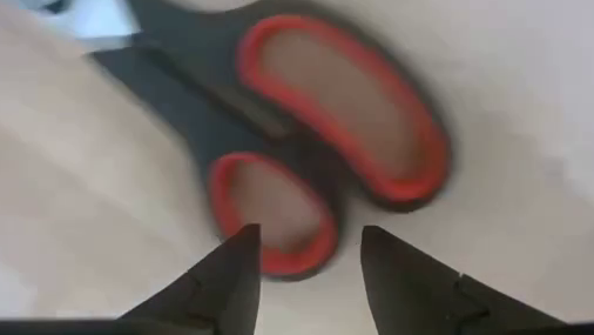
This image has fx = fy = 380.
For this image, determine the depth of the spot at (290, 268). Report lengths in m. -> Estimated at 0.123 meters.
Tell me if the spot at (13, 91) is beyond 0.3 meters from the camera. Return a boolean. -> false
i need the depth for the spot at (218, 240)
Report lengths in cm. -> About 12.5 centimeters.
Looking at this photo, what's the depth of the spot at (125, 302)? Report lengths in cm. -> I'd say 13.5 centimeters.
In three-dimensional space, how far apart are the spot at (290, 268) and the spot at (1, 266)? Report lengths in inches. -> I'd say 4.3 inches.
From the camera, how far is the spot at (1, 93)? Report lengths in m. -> The spot at (1, 93) sits about 0.115 meters away.
